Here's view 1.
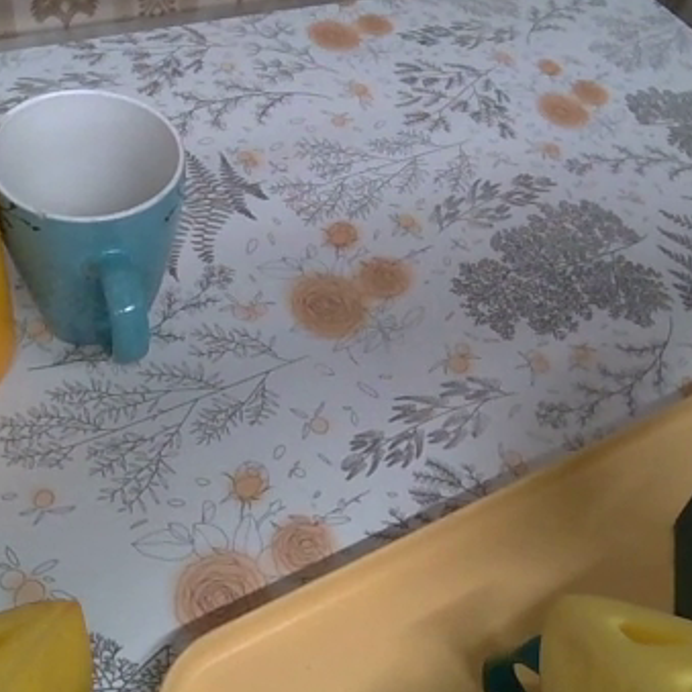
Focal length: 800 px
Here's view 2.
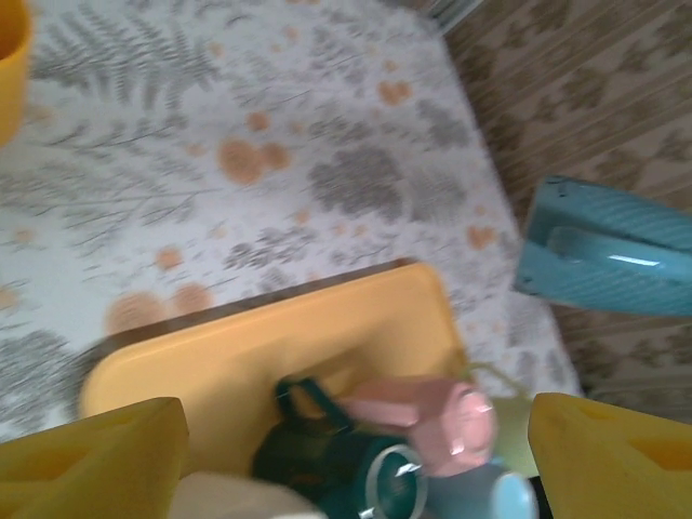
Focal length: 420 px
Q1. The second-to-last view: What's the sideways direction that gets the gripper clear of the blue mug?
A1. right

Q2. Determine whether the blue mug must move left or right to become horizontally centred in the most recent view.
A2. left

